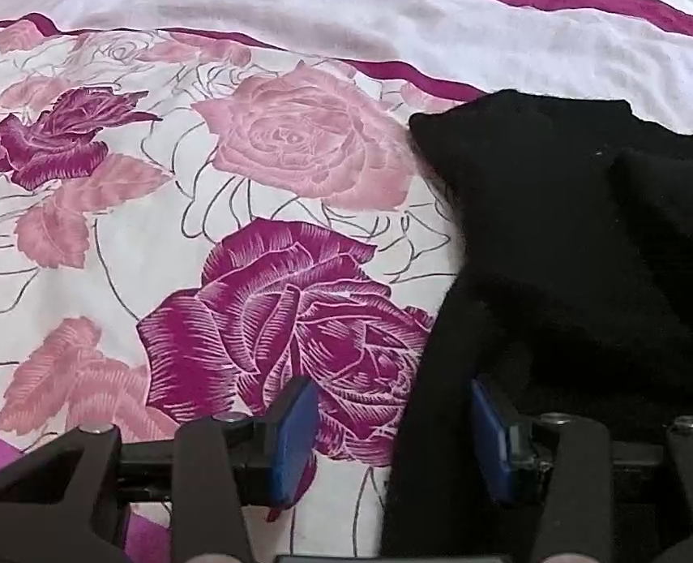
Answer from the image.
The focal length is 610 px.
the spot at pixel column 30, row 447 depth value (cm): 15
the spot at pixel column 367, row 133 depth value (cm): 28
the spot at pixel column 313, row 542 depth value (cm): 14
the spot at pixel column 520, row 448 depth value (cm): 10
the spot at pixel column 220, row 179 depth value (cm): 24
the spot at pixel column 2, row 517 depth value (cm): 7
